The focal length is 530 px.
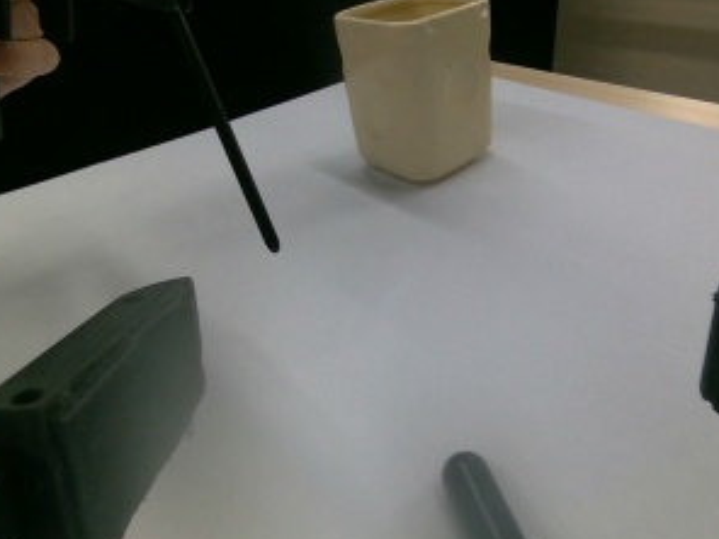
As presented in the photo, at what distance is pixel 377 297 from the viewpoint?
0.276 meters

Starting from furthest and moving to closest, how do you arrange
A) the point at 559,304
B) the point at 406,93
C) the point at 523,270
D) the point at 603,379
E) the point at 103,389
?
the point at 406,93, the point at 523,270, the point at 559,304, the point at 603,379, the point at 103,389

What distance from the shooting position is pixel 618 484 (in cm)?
17.2

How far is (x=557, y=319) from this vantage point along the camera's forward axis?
0.239 meters

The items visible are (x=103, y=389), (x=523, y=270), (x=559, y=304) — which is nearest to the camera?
(x=103, y=389)

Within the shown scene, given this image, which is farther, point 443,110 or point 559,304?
point 443,110

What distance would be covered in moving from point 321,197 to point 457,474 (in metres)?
0.245

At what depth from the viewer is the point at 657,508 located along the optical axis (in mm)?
163

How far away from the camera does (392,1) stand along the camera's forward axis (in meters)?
0.368

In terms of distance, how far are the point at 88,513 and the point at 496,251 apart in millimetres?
255

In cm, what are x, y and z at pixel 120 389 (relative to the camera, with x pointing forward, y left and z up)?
(6.7, 2.9, -1.5)

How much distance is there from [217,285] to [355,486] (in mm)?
159

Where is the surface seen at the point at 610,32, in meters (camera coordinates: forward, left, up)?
(1.446, -0.724, 0.682)

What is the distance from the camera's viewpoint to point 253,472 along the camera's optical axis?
0.673 feet

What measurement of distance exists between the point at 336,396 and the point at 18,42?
210 mm

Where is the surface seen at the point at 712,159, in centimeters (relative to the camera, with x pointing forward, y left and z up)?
(32.8, -23.4, 7.3)

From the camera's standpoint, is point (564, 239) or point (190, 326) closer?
point (190, 326)

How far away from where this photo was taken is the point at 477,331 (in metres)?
0.242

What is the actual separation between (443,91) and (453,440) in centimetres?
22.1

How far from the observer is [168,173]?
1.515ft

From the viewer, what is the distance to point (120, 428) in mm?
68

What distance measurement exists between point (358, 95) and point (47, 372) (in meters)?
0.325

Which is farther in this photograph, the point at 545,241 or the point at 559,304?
the point at 545,241
